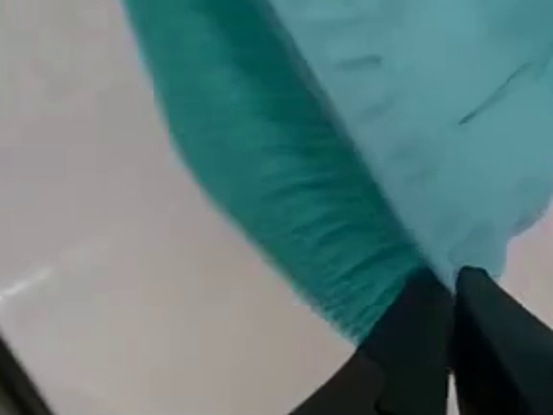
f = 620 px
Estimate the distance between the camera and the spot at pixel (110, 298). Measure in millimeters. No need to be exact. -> 320
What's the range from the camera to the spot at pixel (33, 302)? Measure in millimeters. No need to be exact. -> 328
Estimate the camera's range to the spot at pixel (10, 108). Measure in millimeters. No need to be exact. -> 313
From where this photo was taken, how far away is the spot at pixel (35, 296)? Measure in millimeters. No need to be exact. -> 328
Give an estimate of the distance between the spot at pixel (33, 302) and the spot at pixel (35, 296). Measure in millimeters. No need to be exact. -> 3
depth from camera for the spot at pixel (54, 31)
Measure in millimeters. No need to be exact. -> 303
